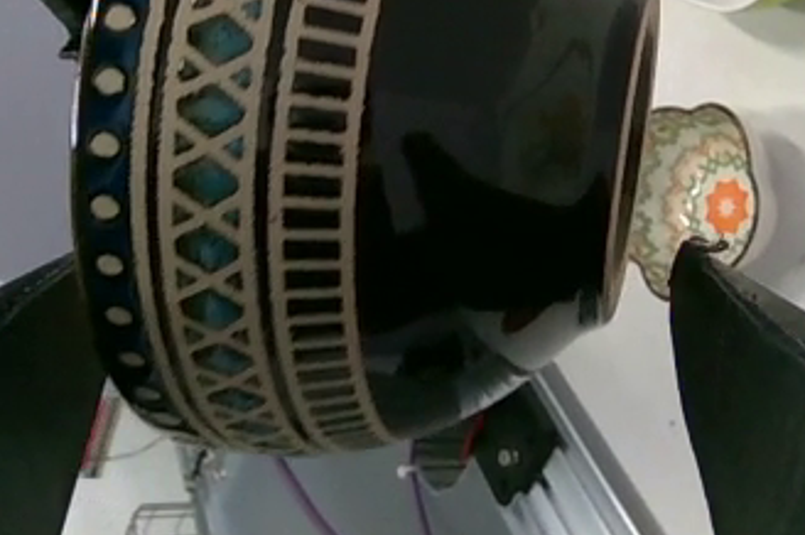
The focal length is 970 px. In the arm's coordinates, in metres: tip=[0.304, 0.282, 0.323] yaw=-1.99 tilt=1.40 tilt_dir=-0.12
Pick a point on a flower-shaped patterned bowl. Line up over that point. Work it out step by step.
Flower-shaped patterned bowl: pixel (695, 192)
Where the gripper would land: right of the image
Gap right in the image ≈ -0.223 m
Gap up in the image ≈ 0.119 m
Image right, in the arm's axes = (cos(yaw), sin(yaw)) = (cos(-1.99), sin(-1.99)) = (-0.407, -0.913)
Image up, in the arm's axes = (-sin(yaw), cos(yaw)) = (0.913, -0.407)
Move = gap right × image right + gap up × image up = -0.223 × (-0.407, -0.913) + 0.119 × (0.913, -0.407) = (0.199, 0.155) m
New position = tip + move = (0.304, 0.282) + (0.199, 0.155) = (0.503, 0.437) m
Distance to move = √(0.199² + 0.155²) = 0.252 m
Lined up to begin with (within 0.02 m)? 0.252 ≥ 0.02, so no
